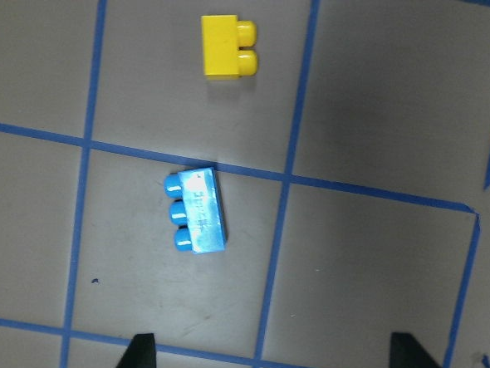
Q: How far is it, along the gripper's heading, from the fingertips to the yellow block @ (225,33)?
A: 27.7 centimeters
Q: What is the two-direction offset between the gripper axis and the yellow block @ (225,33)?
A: Left by 3.6 centimeters / up by 20.7 centimeters
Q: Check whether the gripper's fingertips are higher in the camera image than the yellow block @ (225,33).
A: No
